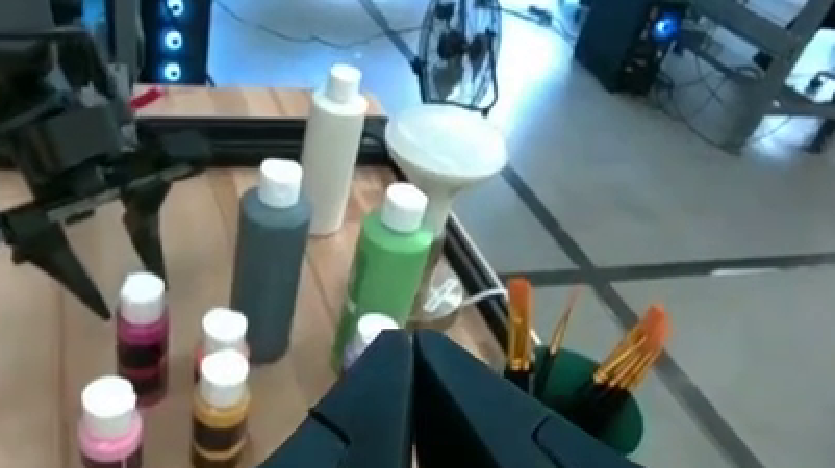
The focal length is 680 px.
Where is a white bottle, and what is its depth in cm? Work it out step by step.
Pixel: (334, 130)
Opposite edges: (313, 234), (347, 65)
Apparent size = sqrt((347 - 313)^2 + (234 - 65)^2) = 172 px
Actual size ≈ 16.3 cm
Depth = focal length * actual size / apparent size = 680 * 16.3 / 172 = 64.4 cm
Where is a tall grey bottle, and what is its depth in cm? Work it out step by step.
Pixel: (273, 204)
Opposite edges: (236, 258), (301, 265)
Apparent size = sqrt((301 - 236)^2 + (265 - 258)^2) = 65 px
Actual size ≈ 4.4 cm
Depth = focal length * actual size / apparent size = 680 * 4.4 / 65 = 46.0 cm
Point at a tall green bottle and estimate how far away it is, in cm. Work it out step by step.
Pixel: (394, 244)
Opposite edges: (353, 271), (419, 287)
Apparent size = sqrt((419 - 353)^2 + (287 - 271)^2) = 68 px
Actual size ≈ 4.7 cm
Depth = focal length * actual size / apparent size = 680 * 4.7 / 68 = 47.0 cm
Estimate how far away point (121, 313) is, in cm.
42.4
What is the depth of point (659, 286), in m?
2.156
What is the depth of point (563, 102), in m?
3.171
